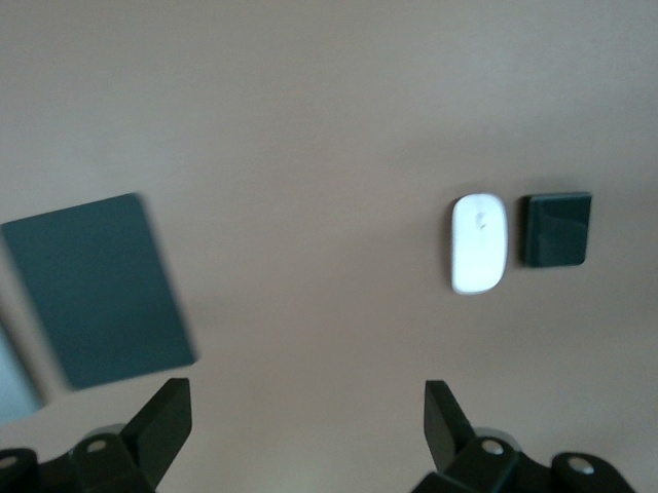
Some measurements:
the white mouse - width	2.4 in
